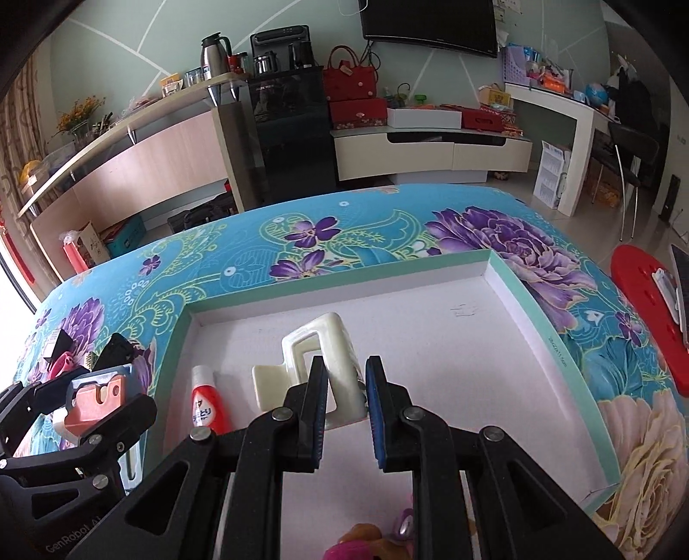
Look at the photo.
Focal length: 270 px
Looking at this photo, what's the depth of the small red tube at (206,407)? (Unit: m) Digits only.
0.148
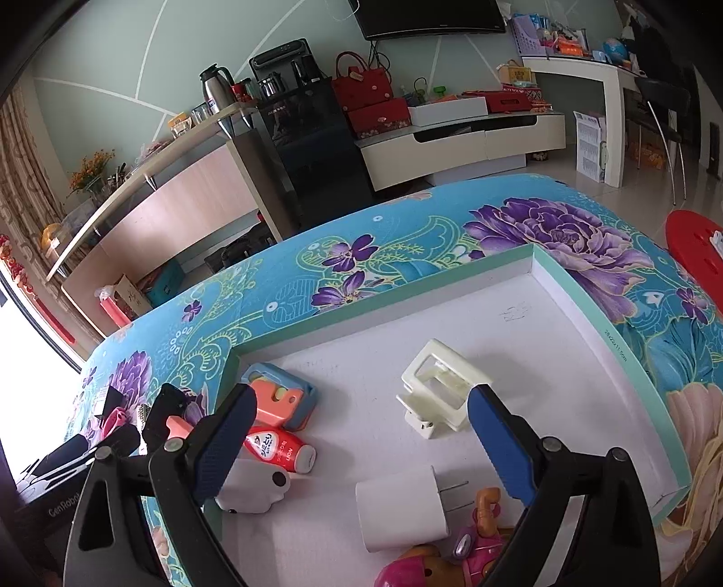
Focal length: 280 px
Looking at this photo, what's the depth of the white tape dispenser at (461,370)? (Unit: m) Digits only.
0.149
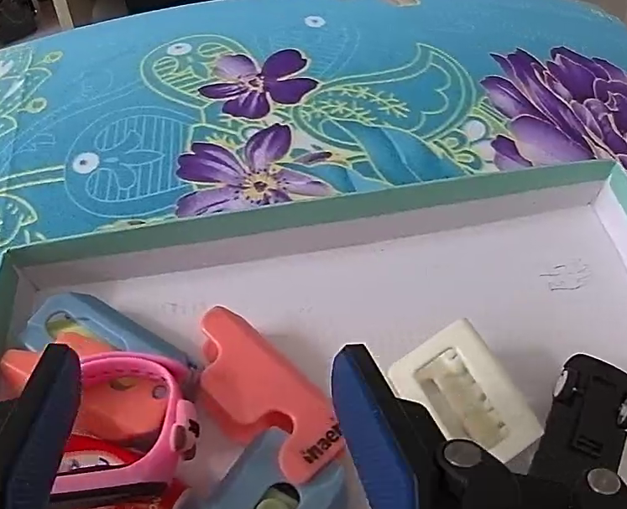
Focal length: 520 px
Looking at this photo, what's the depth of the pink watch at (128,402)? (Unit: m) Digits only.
0.161
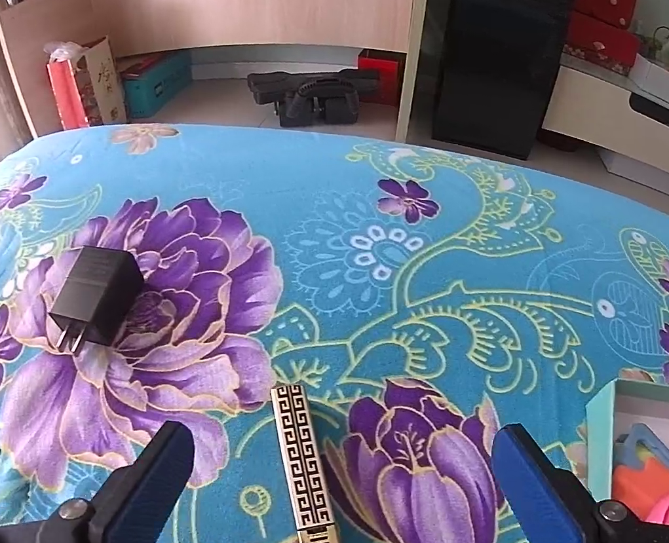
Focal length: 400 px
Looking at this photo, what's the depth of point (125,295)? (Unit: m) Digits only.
0.212
